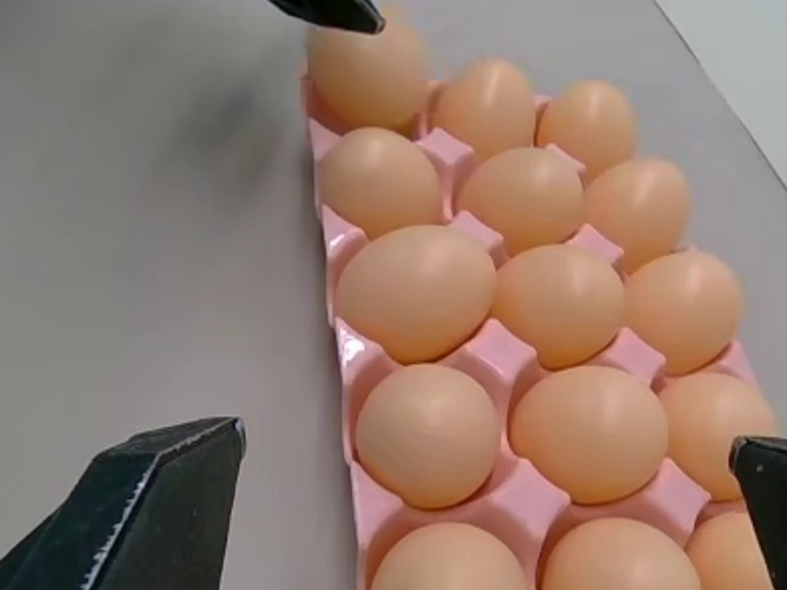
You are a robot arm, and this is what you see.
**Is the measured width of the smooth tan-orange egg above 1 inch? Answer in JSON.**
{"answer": true}

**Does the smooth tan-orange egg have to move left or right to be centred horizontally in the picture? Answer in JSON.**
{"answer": "left"}

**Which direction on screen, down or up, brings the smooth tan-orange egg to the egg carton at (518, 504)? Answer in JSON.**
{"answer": "down"}

